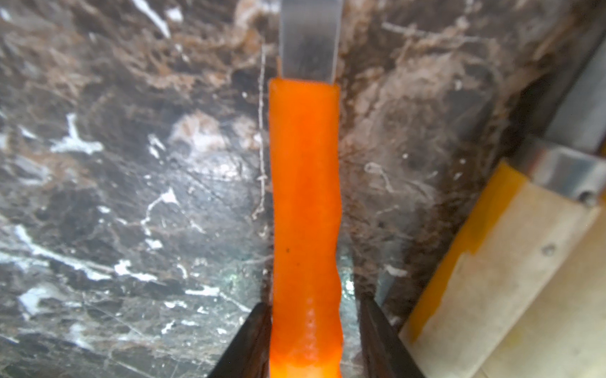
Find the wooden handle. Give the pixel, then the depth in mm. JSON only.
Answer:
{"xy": [511, 279], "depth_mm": 56}

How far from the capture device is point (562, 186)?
0.046 meters

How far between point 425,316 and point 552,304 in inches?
1.25

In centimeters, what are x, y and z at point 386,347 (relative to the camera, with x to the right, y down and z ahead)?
(2.4, 4.2, 6.9)

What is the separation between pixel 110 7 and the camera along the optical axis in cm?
5.3

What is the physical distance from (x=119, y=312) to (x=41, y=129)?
0.075 m

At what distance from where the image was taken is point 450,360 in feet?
0.232

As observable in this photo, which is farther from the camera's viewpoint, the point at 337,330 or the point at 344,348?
the point at 344,348

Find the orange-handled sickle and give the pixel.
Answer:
[305, 187]

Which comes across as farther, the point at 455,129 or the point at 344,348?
the point at 344,348

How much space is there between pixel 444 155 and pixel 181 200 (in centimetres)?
7.9

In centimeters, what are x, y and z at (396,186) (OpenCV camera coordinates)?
(2.8, -0.1, 7.0)

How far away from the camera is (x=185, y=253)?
0.290ft

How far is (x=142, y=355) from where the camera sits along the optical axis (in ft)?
0.405

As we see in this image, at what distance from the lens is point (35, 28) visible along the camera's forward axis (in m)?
0.057

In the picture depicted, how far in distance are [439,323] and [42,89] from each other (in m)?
0.123

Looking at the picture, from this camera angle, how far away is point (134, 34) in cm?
5.6

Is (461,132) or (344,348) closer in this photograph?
(461,132)

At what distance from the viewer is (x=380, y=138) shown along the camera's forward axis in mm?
63
